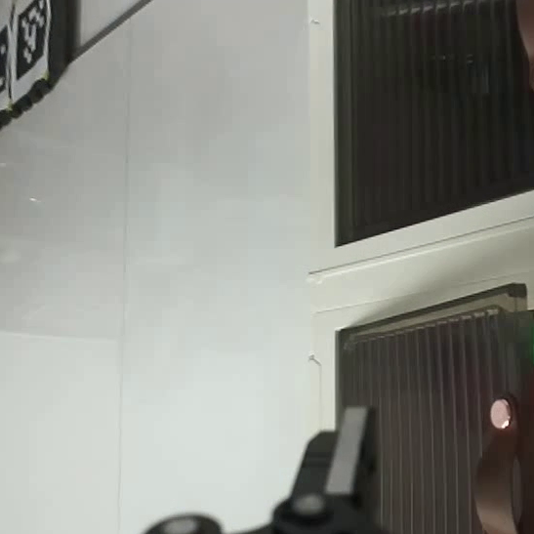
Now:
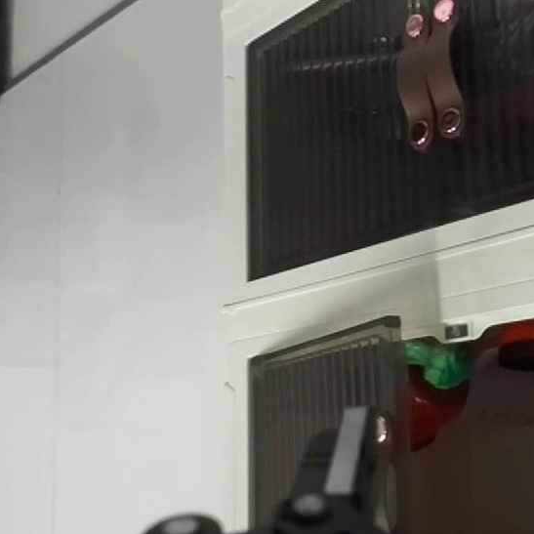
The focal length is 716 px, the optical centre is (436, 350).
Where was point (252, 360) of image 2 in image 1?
[341, 333]
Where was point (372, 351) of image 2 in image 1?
[488, 324]
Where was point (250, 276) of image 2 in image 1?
[339, 241]
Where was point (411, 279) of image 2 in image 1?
[531, 242]
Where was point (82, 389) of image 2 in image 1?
[150, 361]
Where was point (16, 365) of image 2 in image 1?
[85, 336]
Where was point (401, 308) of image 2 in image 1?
[519, 276]
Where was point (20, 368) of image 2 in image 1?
[89, 339]
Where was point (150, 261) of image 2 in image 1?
[219, 231]
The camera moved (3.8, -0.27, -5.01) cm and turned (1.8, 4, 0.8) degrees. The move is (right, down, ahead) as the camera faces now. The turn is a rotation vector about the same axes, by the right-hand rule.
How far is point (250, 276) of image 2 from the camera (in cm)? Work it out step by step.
Same point in image 1: (339, 241)
Lens distortion: small
Without the rotation = (339, 241) rotated by (-1.8, -4, -0.8) degrees = (287, 264)
Disparity in x = 287 - 250 = 37 px
Pixels from centre = 287 - 436 = -149 px
Depth = (focal length * move right - pixels from centre * move ahead) / disparity = (716 * 3.8 - (-149) * (-5.01)) / 37 = (2720.8 - 746.49) / 37 = 1974.31 / 37 = 53.4 cm
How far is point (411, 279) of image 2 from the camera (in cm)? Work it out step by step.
Same point in image 1: (531, 242)
Lens distortion: small
Without the rotation = (531, 242) rotated by (-1.8, -4, -0.8) degrees = (479, 265)
Disparity in x = 479 - 411 = 68 px
Pixels from centre = 479 - 436 = 43 px
Depth = (focal length * move right - pixels from centre * move ahead) / disparity = (716 * 3.8 - 43 * (-5.01)) / 68 = (2720.8 - (-215.43)) / 68 = 2936.23 / 68 = 43.2 cm
